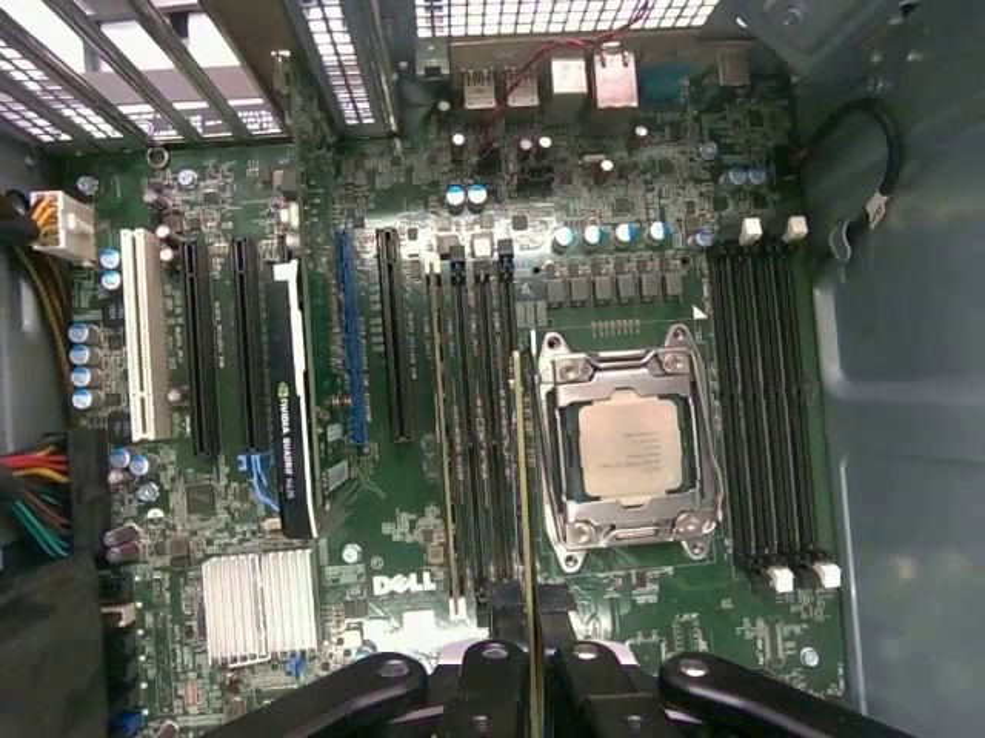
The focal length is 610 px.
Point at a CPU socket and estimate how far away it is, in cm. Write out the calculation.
Location: (631, 472)
Edges: (618, 351), (637, 543)
Span in the image = √((637 − 618)² + (543 − 351)²) = 193 px
Actual span ≈ 8.3 cm
Depth = focal length × actual span / span in the image = 610 × 8.3 / 193 = 26.2 cm
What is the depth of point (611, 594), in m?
0.264
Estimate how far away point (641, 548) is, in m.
0.266
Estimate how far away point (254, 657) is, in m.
0.250
